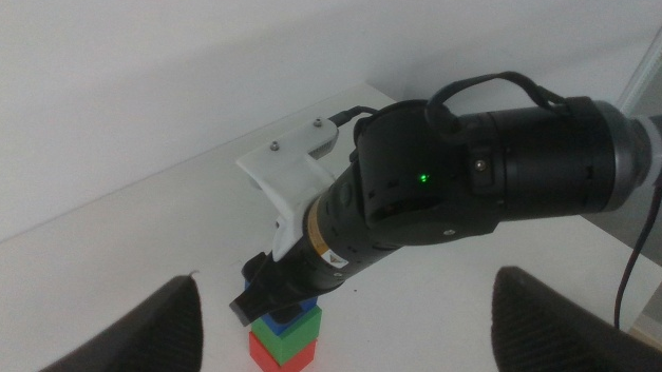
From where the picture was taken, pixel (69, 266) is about 61.6 cm away.
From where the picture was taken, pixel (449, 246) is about 68.9 cm away.
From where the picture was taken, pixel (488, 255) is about 68.2 cm away.
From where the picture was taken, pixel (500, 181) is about 22.2 cm away.
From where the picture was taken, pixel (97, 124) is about 62.5 cm away.
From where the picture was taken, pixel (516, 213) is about 23.1 cm away.
